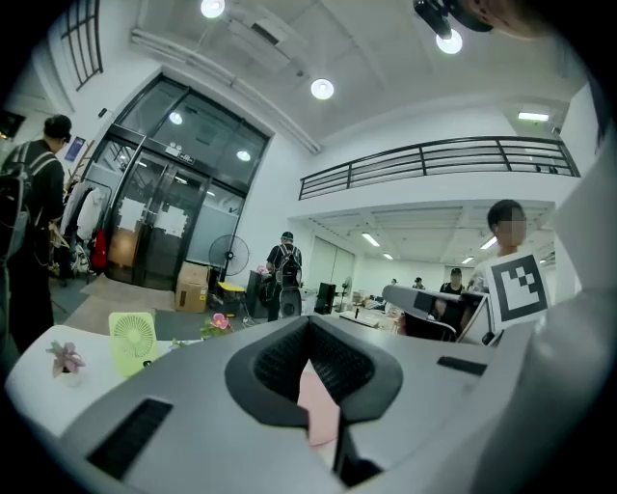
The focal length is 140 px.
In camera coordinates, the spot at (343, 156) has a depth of 3.746 metres.
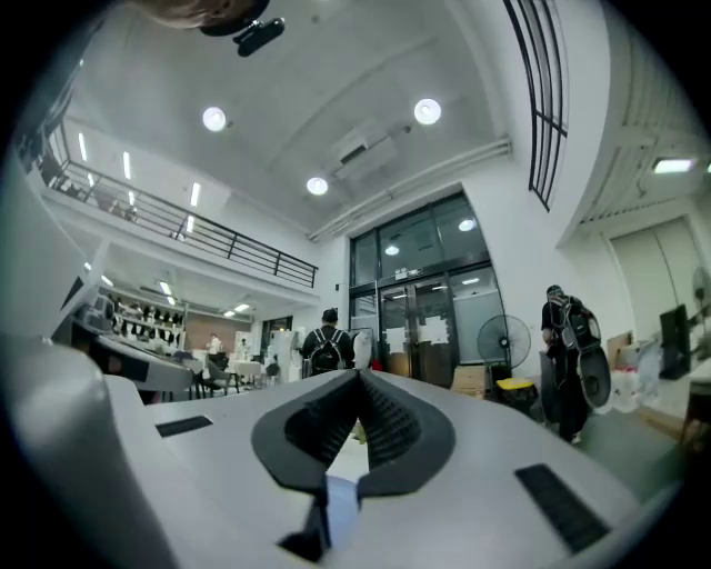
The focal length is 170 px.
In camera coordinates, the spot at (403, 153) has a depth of 3.920 metres.
